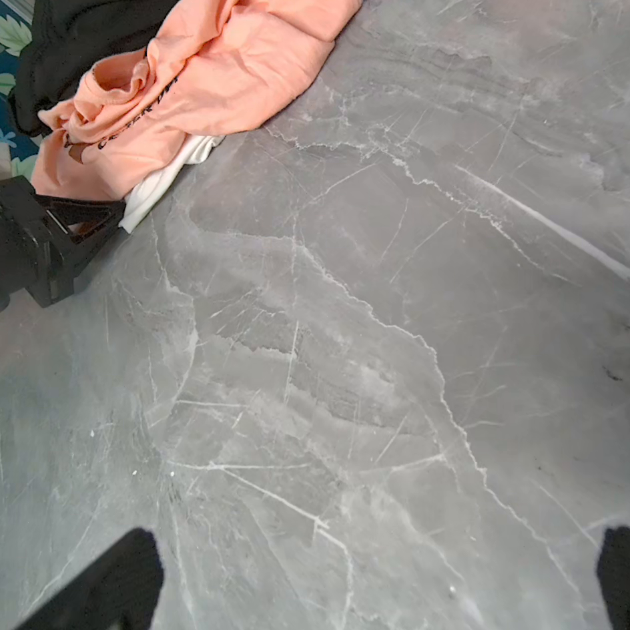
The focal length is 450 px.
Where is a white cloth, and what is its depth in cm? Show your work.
Location: (161, 188)
Opposite edges: (119, 224), (207, 136)
Apparent span = √((207 − 119)² + (224 − 136)²) = 124 px
Actual span ≈ 12.1 cm
Distance = focal length × actual span / apparent span = 450 × 12.1 / 124 = 43.9 cm
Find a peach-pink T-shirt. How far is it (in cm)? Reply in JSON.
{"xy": [218, 65], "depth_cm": 39.2}
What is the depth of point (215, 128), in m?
0.397
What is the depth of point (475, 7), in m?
0.330
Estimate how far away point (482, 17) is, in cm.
32.4
